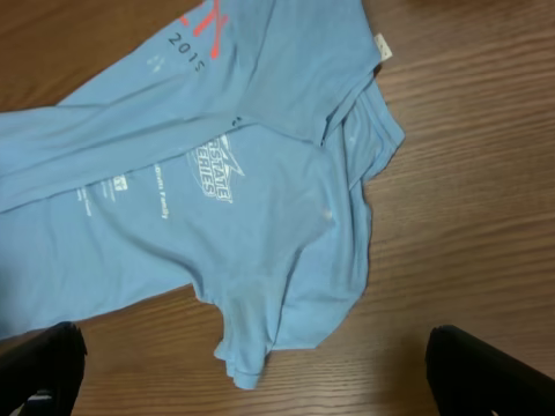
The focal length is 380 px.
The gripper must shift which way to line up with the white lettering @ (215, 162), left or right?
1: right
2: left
2
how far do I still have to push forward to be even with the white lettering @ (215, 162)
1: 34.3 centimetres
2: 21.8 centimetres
1
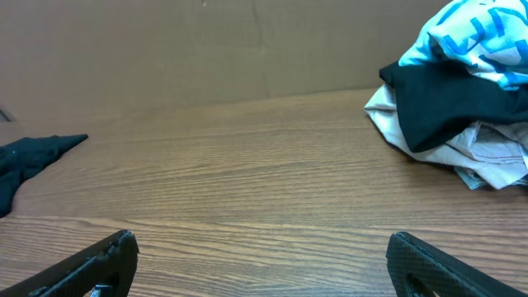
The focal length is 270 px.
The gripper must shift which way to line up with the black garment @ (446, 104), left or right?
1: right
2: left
1
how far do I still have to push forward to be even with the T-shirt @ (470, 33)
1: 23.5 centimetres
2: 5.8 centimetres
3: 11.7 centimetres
1
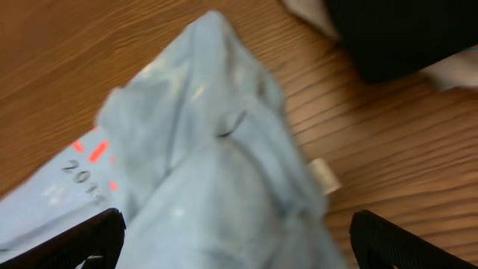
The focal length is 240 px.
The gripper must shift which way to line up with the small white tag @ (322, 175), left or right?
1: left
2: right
2
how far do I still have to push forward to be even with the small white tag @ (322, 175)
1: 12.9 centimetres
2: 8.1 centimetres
2
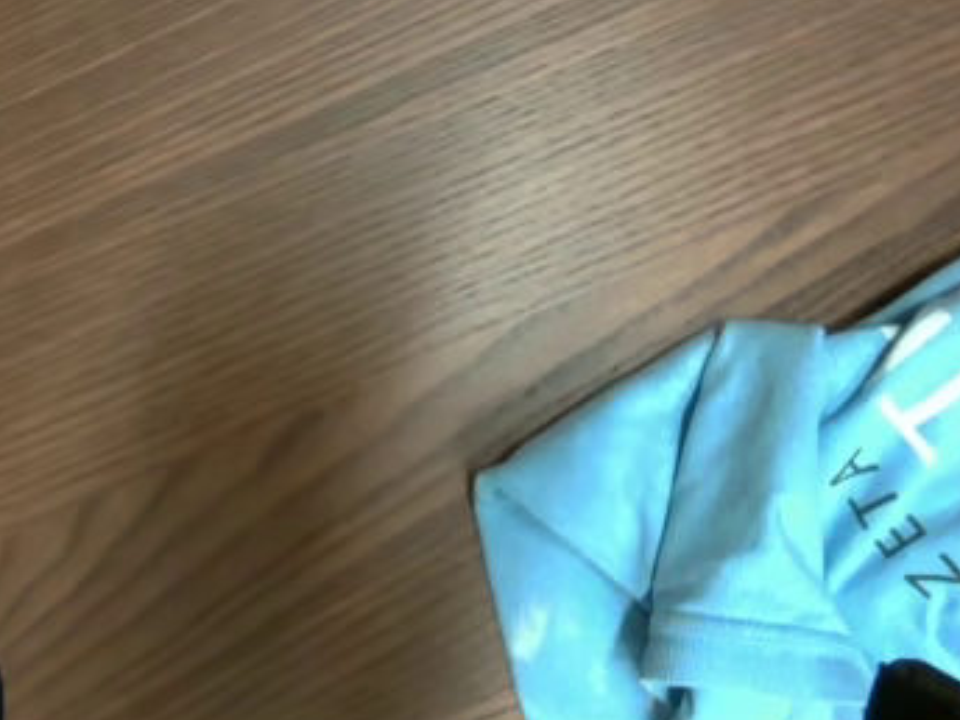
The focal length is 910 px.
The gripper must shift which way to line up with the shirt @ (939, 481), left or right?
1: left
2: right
2
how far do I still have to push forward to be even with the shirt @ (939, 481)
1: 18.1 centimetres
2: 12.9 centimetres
1
